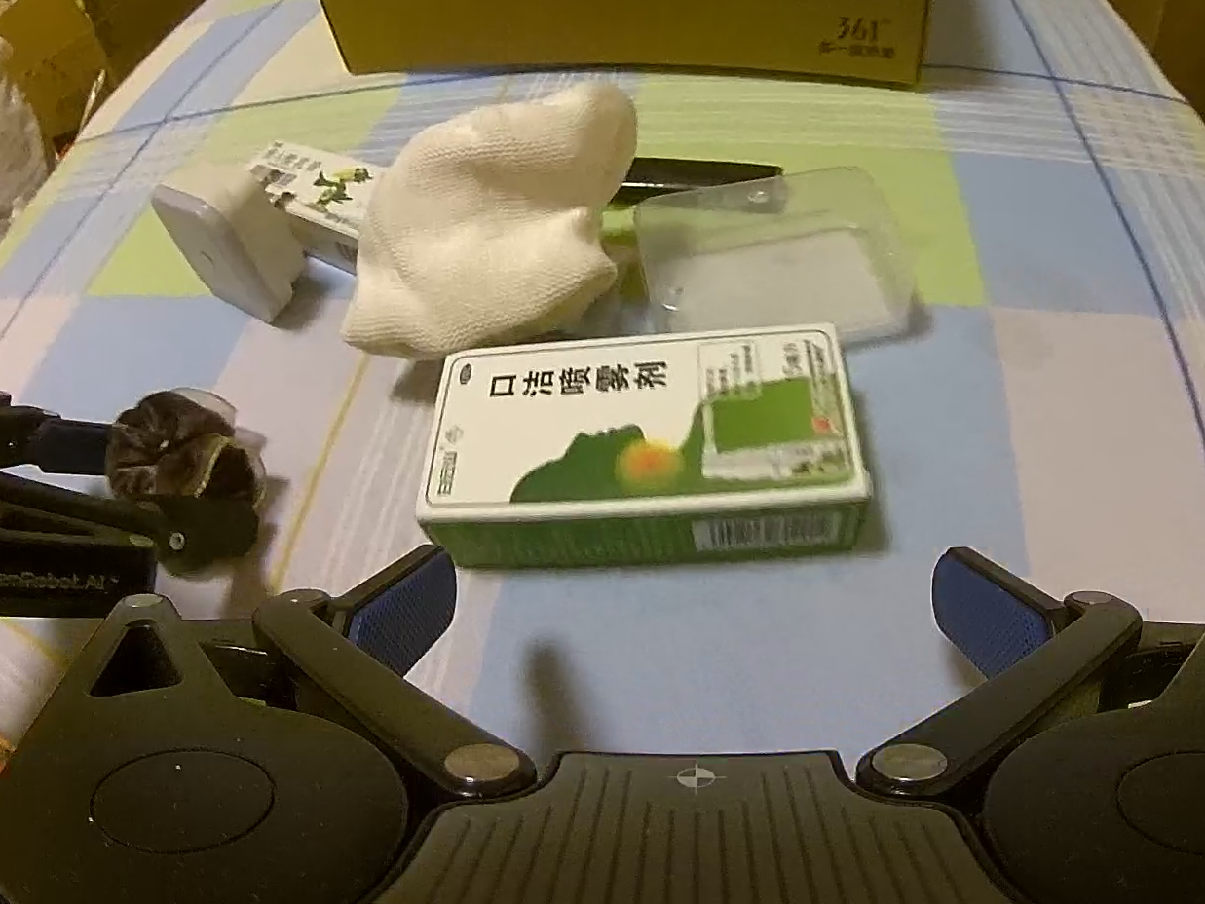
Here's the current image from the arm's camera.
Q1. If you use the white cloth at (482, 220) as a reference, is the green-and-white box at (683, 444) on the left or the right in the photo?
A1. right

Q2. Up or down: where is the white cloth at (482, 220) in the image relative to the green-and-white box at (683, 444)?
A2. up

Q3. Is the green-and-white box at (683, 444) narrow enough to fit in the gripper, which opens to 3.3 cm? Reply YES or NO.
A3. NO

